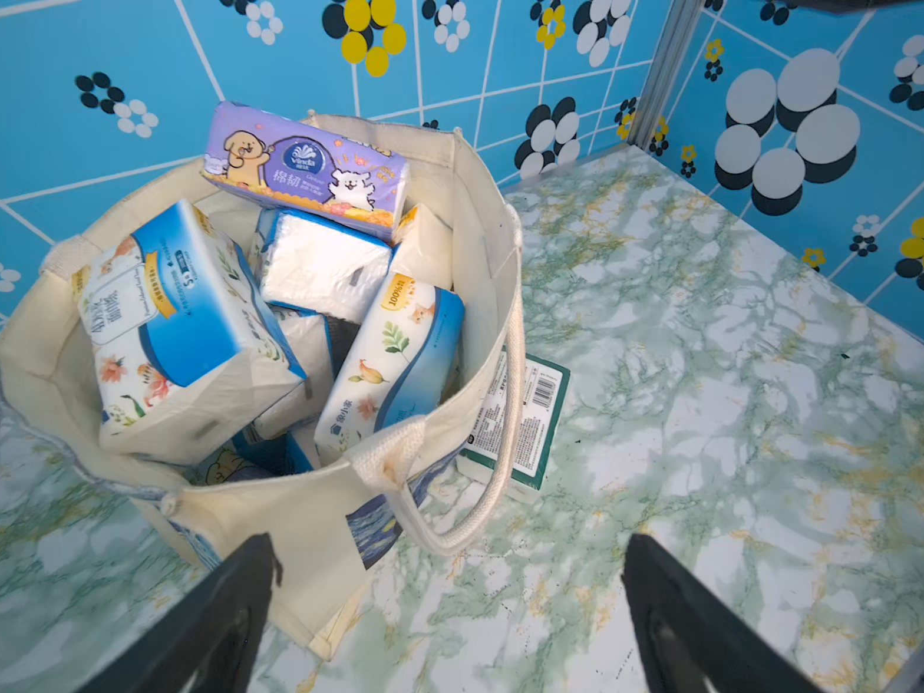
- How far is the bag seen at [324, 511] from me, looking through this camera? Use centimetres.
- 20.5 centimetres
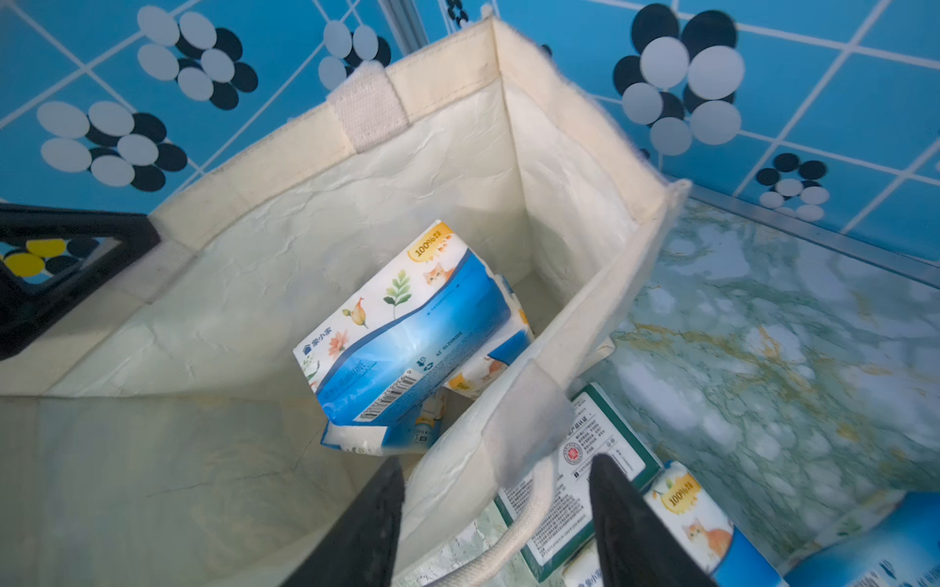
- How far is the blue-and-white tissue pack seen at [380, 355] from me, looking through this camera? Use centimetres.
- 20.8 centimetres
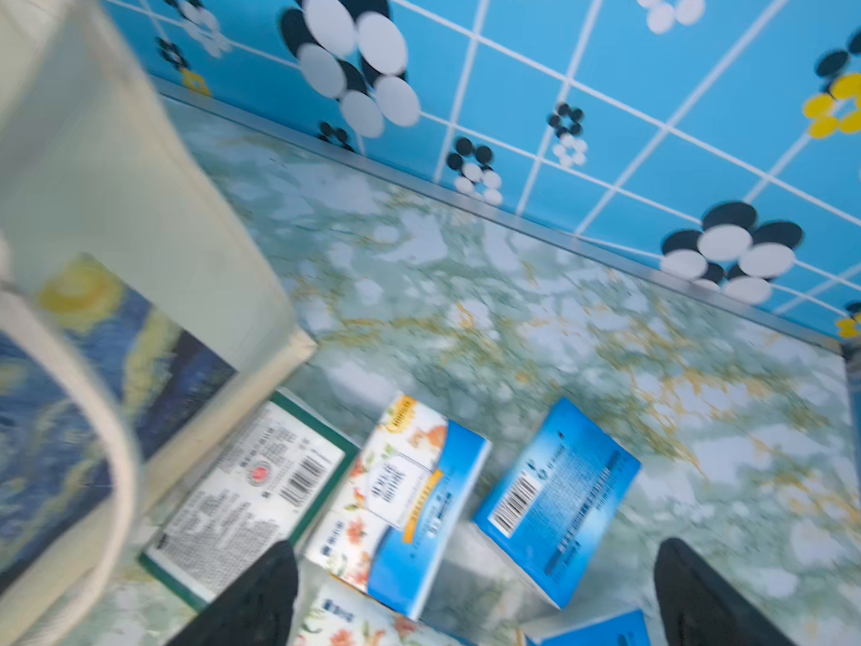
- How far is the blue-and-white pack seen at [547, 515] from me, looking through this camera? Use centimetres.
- 32.7 centimetres
